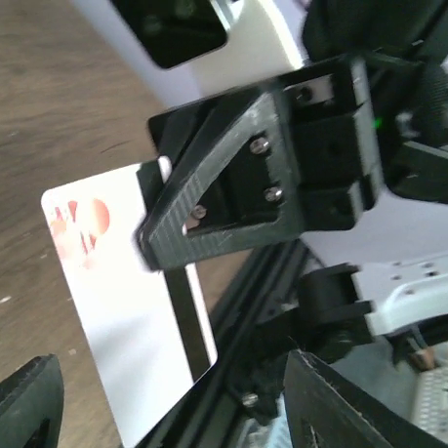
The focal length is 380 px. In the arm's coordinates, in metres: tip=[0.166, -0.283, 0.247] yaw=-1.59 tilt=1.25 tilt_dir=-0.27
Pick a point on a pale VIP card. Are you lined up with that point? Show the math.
Pale VIP card: at (144, 319)
Where the gripper would land if lowered vertically: (110, 411)
Gap right in the picture ≈ 0.003 m
Gap up in the picture ≈ 0.027 m
Picture right, in the arm's axes = (cos(yaw), sin(yaw)) = (cos(-1.59), sin(-1.59)) = (-0.019, -1.000)
Picture up, in the arm's axes = (-sin(yaw), cos(yaw)) = (1.000, -0.019)
Move = gap right × picture right + gap up × picture up = 0.003 × (-0.019, -1.000) + 0.027 × (1.000, -0.019) = (0.027, -0.004) m
Target = tip + move = (0.166, -0.283) + (0.027, -0.004) = (0.193, -0.287) m
Length of the move = √(0.027² + (-0.004)²) = 0.027 m
Lined up (within 0.02 m)? 0.027 ≥ 0.02, so no
